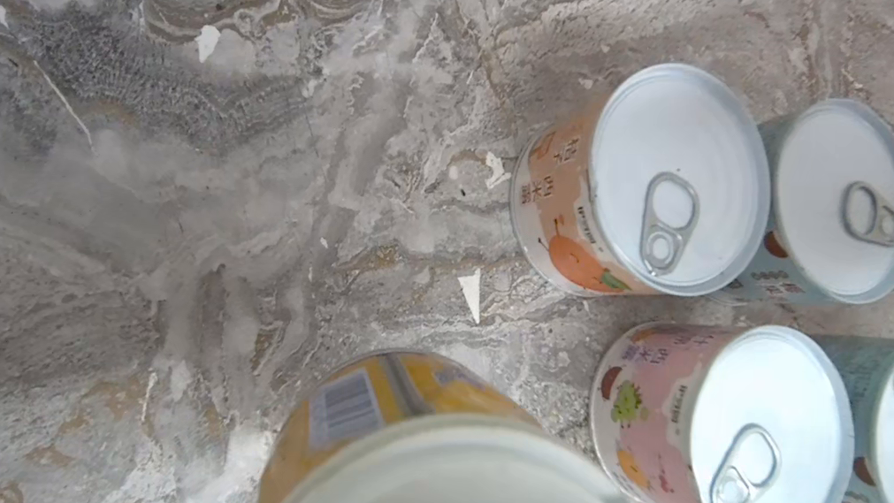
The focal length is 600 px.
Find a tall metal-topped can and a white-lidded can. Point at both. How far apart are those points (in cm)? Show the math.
Tall metal-topped can: pixel (639, 181), depth ~ 20.1 cm
White-lidded can: pixel (834, 251), depth ~ 22.7 cm
Gap in the image plane ~ 8.5 cm
Depth gap = 22.7 - 20.1 = 2.6 cm
Distance = sqrt(gap in the image plane**2 + depth gap**2) = sqrt(8.5**2 + 2.6**2) = 8.9 cm
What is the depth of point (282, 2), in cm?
22.4
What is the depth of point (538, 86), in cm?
25.9
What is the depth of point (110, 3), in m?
0.204
